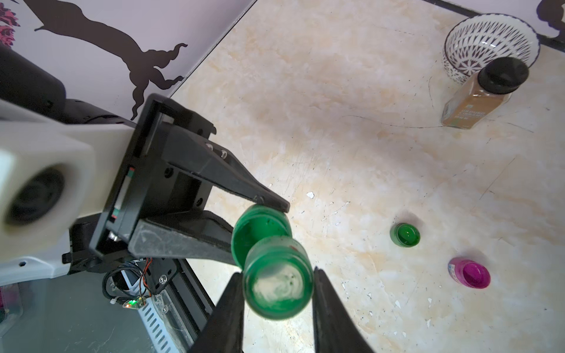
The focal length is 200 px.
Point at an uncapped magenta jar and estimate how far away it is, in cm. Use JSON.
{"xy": [471, 274], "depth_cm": 26.8}
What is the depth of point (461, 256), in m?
0.292
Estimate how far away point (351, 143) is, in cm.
37.7
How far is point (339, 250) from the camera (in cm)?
33.5
